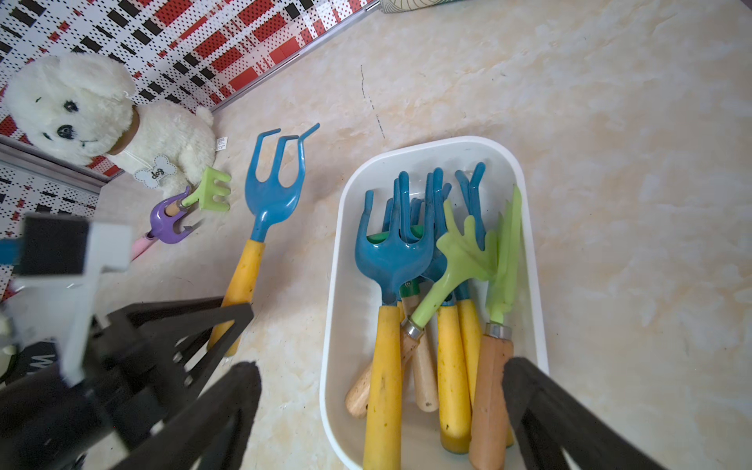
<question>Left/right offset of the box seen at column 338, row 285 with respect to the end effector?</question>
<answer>3.9 cm left</answer>
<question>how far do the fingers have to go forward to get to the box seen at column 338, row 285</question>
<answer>about 13.6 cm</answer>
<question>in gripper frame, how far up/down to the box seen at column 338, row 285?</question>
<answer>6.3 cm down</answer>
